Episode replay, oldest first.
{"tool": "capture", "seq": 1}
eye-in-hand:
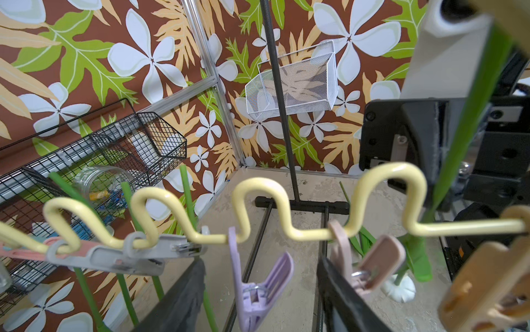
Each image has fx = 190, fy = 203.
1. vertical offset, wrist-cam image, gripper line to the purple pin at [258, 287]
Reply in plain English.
Looks like 0.2 cm down.
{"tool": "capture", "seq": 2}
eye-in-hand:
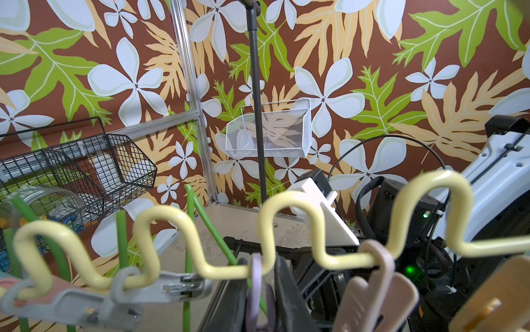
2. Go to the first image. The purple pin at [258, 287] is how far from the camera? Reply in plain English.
8.9 cm or so.
